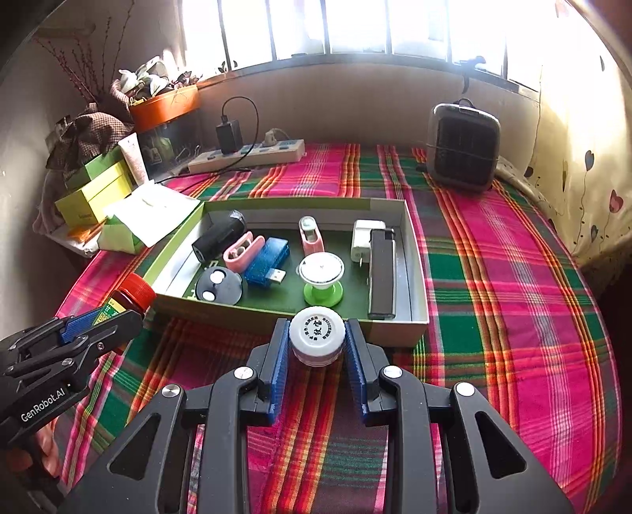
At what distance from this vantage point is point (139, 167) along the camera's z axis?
454mm

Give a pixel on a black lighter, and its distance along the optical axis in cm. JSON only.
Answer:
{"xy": [382, 273], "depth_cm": 19.2}

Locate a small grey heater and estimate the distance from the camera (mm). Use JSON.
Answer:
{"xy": [462, 146], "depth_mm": 282}

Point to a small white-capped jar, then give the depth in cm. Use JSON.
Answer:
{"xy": [316, 336], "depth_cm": 11.1}

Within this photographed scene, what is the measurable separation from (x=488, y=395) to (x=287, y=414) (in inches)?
5.73

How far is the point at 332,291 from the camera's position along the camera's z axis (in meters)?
0.20

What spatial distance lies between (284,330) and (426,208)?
268mm

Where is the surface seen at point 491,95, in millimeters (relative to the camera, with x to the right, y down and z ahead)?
(397, -381, 334)

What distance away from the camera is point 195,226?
267 millimetres

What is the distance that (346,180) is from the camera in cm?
35.9

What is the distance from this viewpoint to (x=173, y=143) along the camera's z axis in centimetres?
52.5

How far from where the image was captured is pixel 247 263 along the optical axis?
0.751 feet

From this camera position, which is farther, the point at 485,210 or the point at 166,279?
the point at 485,210

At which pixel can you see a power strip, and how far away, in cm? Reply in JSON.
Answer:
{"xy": [251, 158], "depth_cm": 44.0}

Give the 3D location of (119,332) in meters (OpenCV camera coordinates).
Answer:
(-0.123, 0.042, 0.112)

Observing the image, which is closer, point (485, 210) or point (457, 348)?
point (457, 348)

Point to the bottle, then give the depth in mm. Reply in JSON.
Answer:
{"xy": [130, 295], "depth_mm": 131}

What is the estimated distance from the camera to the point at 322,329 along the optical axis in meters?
0.11

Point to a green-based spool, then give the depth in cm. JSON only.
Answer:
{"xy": [321, 277], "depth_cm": 17.8}

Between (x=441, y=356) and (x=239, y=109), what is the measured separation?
69.8 centimetres

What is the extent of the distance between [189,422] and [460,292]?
0.22 meters

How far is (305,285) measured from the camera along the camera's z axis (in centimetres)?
21.6
